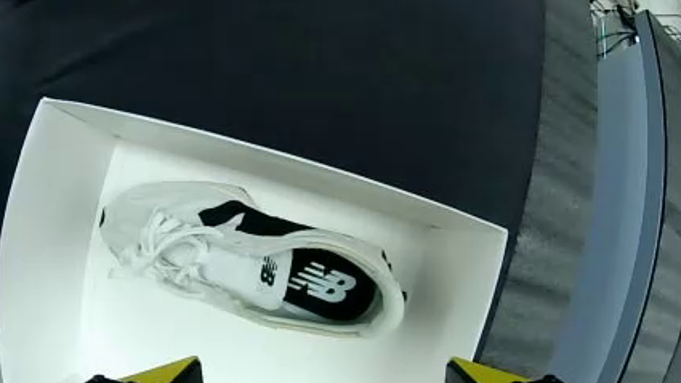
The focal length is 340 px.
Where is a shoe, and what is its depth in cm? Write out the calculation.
Location: (194, 236)
Edge pixels: (235, 312), (269, 215)
Apparent size = sqrt((269 - 235)^2 + (312 - 215)^2) = 103 px
Actual size: about 8.4 cm
Distance from the camera = focal length * actual size / apparent size = 340 * 8.4 / 103 = 27.7 cm
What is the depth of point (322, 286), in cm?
30.4
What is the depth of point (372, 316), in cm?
27.4
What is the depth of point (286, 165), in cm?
23.1
